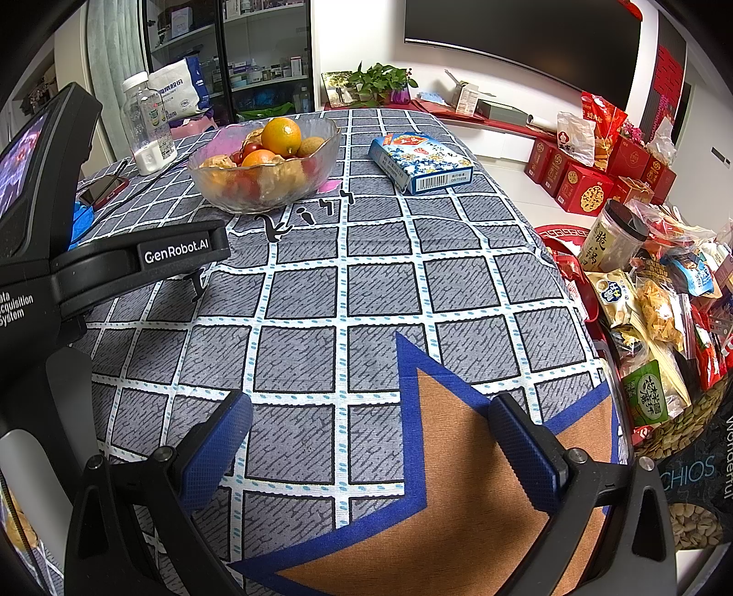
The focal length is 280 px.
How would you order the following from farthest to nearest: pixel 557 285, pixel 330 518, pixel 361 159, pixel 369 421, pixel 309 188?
pixel 361 159 → pixel 309 188 → pixel 557 285 → pixel 369 421 → pixel 330 518

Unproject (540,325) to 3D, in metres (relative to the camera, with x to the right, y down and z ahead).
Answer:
(0.086, 0.013, 0.123)

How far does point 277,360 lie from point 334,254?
71 mm

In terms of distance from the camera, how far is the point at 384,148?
8.44 inches

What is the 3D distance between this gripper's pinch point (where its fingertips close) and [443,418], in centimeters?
4.0

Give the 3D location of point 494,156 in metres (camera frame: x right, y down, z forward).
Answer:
(0.793, -0.936, 1.508)

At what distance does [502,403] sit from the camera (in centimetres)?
8.9

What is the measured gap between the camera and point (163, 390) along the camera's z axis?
10.0 cm

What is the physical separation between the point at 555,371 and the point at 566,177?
1.60 meters

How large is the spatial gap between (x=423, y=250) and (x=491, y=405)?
9.6 cm

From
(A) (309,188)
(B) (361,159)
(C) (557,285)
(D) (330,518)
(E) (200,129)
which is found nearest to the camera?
(D) (330,518)

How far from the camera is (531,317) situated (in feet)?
0.42

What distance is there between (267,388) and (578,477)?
116 millimetres

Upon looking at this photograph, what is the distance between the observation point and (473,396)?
10.7 cm

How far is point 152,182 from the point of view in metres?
0.24

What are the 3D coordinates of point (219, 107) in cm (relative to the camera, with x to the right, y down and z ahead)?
(-102.3, -129.0, 130.2)

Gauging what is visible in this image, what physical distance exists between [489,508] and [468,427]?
0.04m

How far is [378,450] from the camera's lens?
0.311 ft

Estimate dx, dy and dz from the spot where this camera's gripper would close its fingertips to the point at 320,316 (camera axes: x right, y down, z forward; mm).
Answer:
(-27, -29, 3)

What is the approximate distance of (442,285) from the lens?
0.14 m

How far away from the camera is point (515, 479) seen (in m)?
0.08

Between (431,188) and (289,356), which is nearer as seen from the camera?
(289,356)

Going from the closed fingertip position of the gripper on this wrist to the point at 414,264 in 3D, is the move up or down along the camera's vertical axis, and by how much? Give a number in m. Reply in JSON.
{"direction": "up", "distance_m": 0.057}

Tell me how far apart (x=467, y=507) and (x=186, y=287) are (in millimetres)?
183

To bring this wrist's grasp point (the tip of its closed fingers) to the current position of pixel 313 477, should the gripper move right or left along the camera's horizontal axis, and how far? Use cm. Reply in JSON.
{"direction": "left", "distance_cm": 2.3}

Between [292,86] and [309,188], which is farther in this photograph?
[292,86]

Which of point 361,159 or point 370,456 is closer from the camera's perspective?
point 370,456
